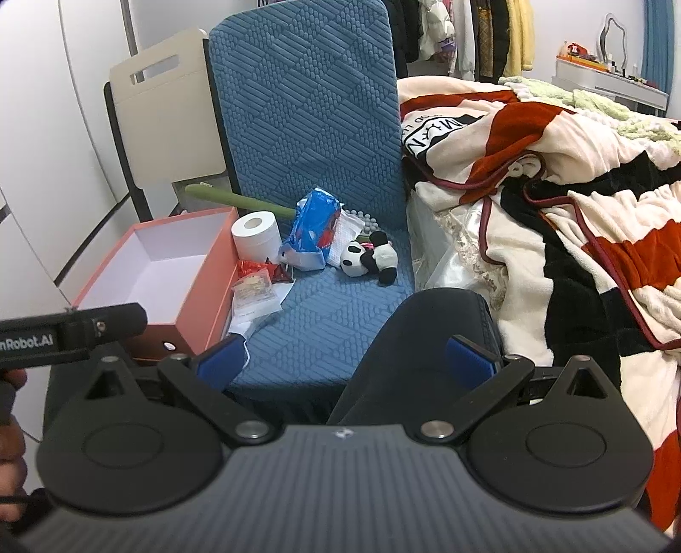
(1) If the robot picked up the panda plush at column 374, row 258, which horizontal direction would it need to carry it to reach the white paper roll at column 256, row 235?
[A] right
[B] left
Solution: B
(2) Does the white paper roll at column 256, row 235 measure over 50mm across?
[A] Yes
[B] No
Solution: A
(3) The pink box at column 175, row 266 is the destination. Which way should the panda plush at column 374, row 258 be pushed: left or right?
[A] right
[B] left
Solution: B
